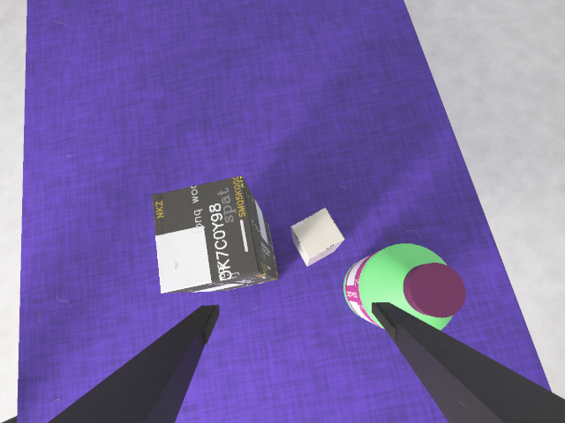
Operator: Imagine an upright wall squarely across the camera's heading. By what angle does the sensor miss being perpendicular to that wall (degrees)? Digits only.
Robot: 15
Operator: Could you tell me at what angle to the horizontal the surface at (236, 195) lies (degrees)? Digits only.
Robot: 0
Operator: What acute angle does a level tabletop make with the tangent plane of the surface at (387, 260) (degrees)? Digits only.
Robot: 57
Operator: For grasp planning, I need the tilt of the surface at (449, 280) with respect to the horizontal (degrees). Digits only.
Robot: 0
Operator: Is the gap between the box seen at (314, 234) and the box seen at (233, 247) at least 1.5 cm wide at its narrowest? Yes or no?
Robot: Yes.
